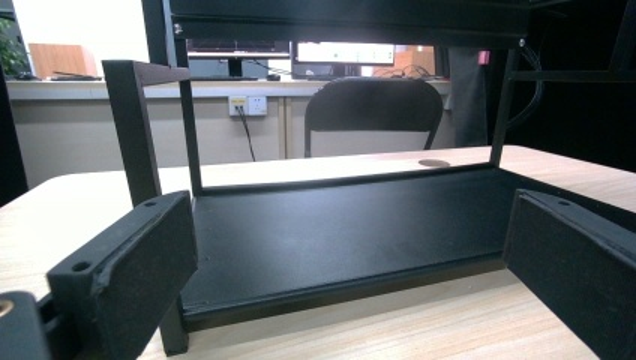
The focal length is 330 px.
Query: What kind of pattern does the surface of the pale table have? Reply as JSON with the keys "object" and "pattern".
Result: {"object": "table", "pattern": "wood grain"}
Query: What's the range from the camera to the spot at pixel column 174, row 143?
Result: 148 cm
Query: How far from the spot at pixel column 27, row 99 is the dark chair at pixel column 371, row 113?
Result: 131 cm
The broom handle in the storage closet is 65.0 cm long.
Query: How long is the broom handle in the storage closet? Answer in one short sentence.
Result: The broom handle is 65.0 cm long.
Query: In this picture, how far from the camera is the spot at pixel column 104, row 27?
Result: 279 cm
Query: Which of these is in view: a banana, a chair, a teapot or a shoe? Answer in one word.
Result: Chair
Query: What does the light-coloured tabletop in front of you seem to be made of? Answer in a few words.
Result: Wood or wood-effect laminate
